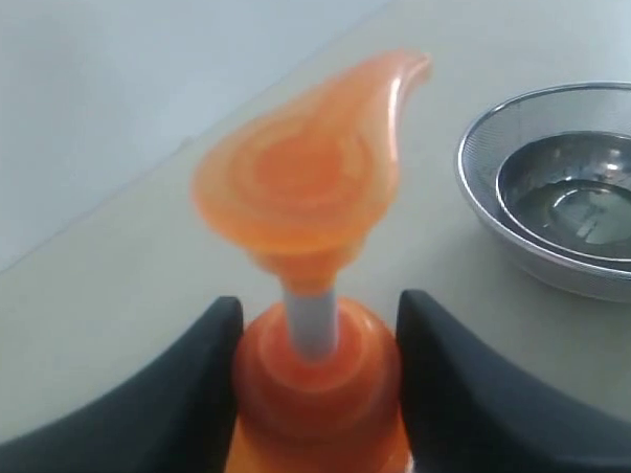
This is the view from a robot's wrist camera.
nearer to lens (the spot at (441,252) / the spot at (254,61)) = the spot at (441,252)
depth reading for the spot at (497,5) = 744 millimeters
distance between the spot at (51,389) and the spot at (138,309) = 87 millimeters
